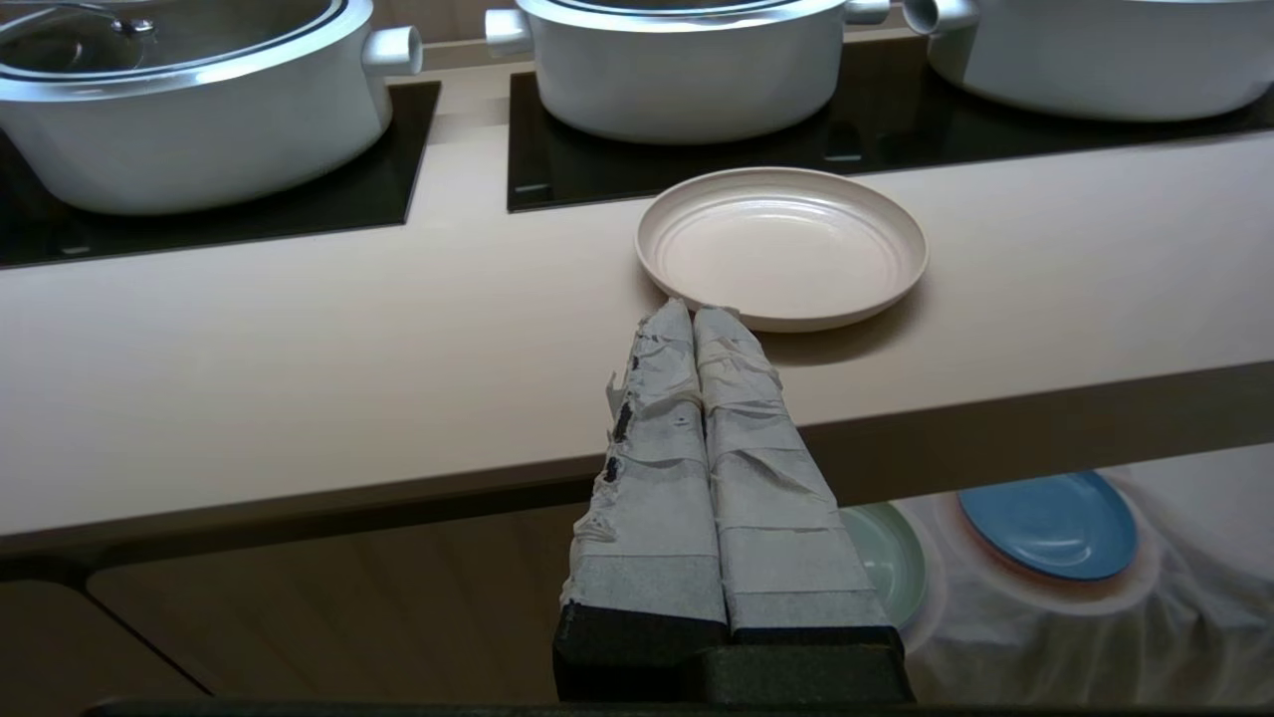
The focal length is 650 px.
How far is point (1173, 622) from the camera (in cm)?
71.5
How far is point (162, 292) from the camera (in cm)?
46.9
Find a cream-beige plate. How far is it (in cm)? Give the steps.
Pixel: (782, 245)
Edges: (637, 249), (928, 249)
Apparent size = 928 − 637 = 291 px
Physical size ≈ 19.2 cm
Distance from the camera = focal length × physical size / apparent size = 650 × 19.2 / 291 = 42.9 cm
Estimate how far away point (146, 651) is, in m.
0.374
